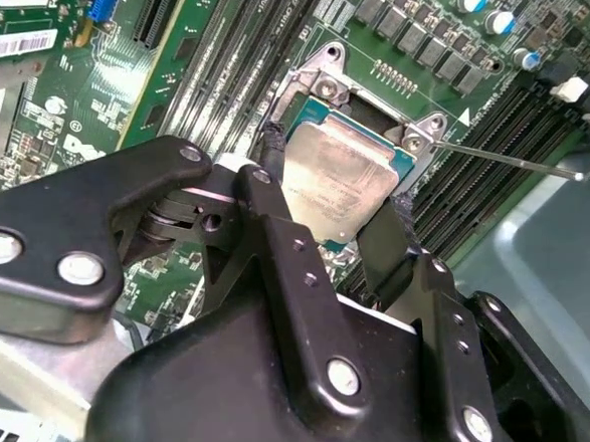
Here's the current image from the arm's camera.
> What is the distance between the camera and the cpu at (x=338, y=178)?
14.3 centimetres
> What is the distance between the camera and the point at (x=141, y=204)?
8.5 centimetres
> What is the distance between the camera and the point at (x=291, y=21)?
15.5 centimetres
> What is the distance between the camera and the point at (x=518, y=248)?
19.1 centimetres
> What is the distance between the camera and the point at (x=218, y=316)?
6.9 centimetres
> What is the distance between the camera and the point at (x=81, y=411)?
5.4 centimetres
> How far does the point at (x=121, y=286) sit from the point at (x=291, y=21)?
13.1 centimetres
